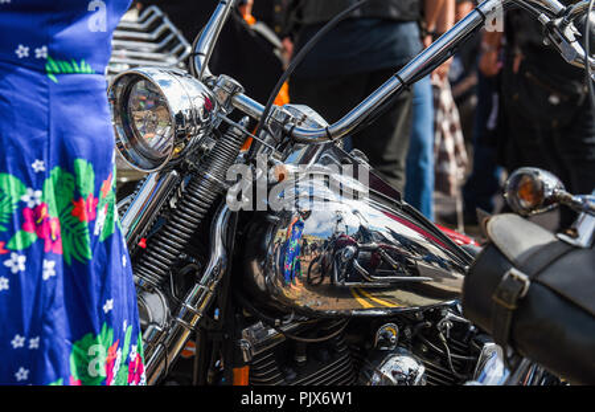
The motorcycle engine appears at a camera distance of 2.53 m.
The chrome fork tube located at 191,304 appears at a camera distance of 2.34 m.
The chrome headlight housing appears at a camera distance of 2.25 m.
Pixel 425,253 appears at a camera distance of 2.40 m.
